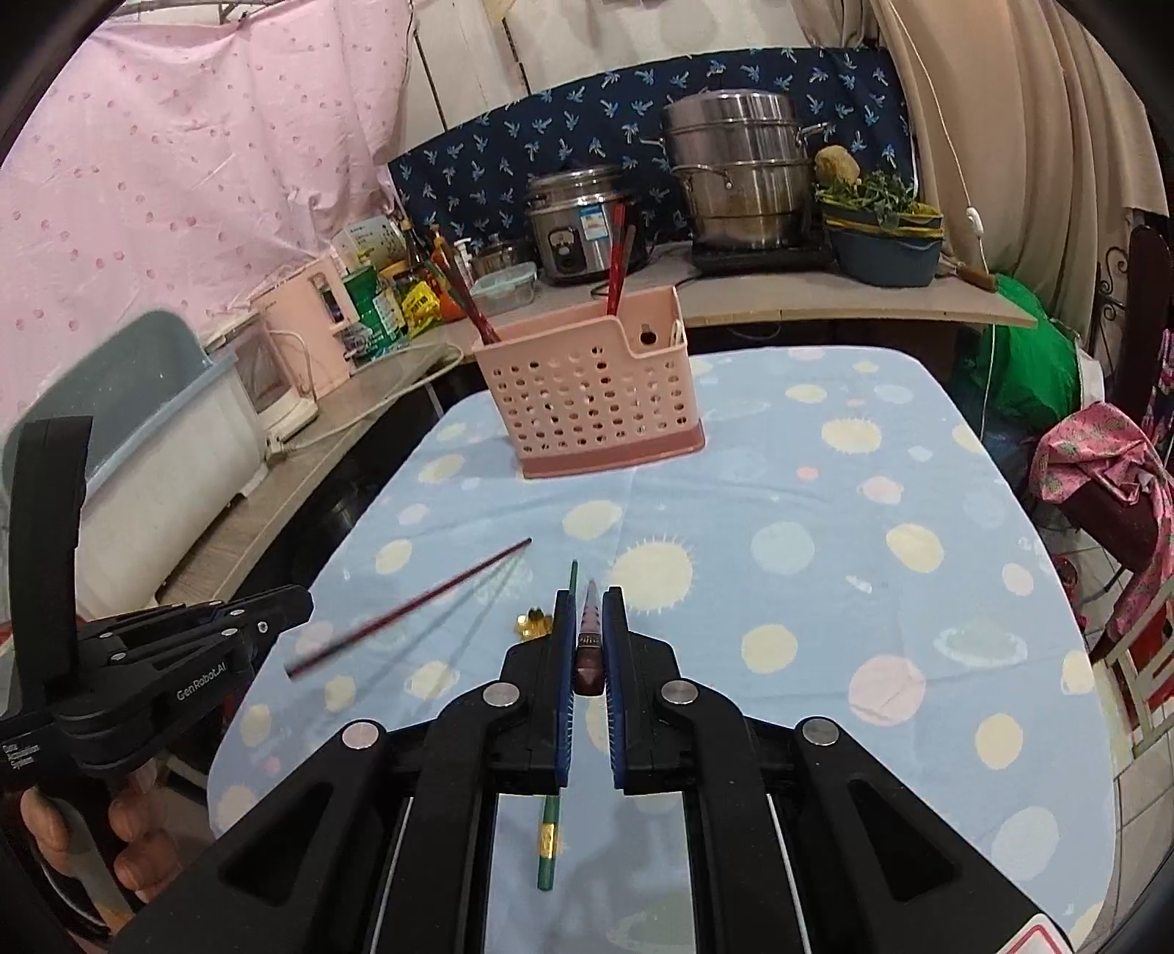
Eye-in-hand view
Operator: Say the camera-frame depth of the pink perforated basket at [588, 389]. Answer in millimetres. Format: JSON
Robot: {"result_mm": 389}
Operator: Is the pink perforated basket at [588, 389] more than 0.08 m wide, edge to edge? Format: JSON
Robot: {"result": true}
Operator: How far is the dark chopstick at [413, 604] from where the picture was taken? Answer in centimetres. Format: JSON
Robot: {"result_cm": 36.3}
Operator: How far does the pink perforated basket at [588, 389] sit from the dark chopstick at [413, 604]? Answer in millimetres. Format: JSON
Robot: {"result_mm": 241}
